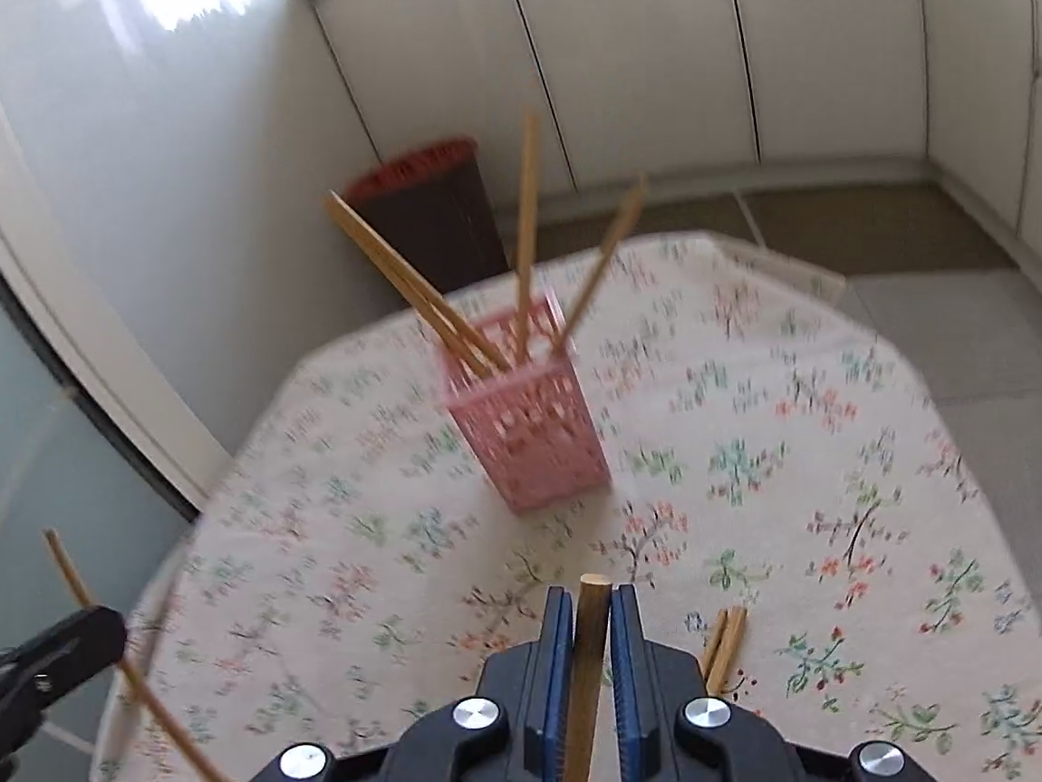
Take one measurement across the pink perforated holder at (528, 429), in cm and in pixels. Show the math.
Real span ≈ 6.8 cm
Edges: (457, 426), (579, 386)
Span in pixels = sqrt((579 - 457)^2 + (426 - 386)^2) = 128 px
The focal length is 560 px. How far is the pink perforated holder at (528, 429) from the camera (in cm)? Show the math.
Depth = focal length * real span / span in pixels = 560 * 6.8 / 128 = 29.8 cm
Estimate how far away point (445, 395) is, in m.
0.285
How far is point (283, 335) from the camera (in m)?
0.757
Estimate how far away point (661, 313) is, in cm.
44.5
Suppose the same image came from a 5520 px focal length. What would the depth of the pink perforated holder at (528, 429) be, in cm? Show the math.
Depth = focal length * real span / span in pixels = 5520 * 6.8 / 128 = 293.2 cm
